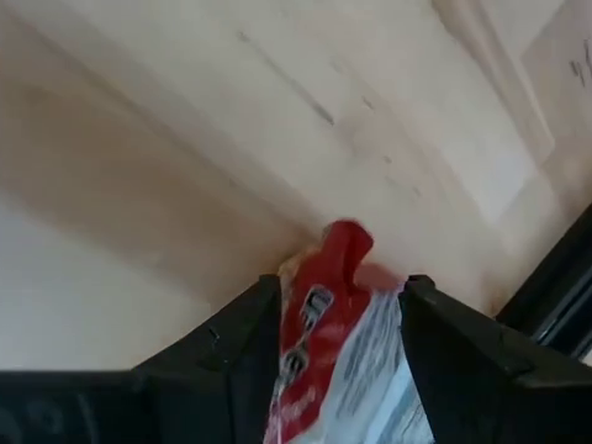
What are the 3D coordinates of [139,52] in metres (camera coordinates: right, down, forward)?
(-0.029, -0.032, 0.074)

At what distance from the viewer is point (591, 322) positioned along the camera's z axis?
18.1 centimetres

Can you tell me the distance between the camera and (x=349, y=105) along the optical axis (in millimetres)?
98

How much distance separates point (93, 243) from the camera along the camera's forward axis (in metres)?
0.08

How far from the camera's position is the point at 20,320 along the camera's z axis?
82 millimetres

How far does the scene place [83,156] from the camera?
0.08 meters

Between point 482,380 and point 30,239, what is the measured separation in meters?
0.09

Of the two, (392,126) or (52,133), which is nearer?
(52,133)

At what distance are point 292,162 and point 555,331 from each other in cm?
15.7

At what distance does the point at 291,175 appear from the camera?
3.89 inches

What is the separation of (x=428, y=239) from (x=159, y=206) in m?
0.09

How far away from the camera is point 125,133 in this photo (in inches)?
3.12

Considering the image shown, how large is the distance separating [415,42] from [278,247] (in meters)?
0.06

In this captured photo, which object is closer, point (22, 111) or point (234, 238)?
point (22, 111)

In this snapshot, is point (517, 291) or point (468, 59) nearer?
point (468, 59)

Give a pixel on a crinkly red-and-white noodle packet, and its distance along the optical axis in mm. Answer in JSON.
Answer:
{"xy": [329, 339], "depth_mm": 107}

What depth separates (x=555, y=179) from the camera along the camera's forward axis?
0.493 feet

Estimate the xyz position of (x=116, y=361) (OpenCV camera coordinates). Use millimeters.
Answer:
(-43, 34, 96)
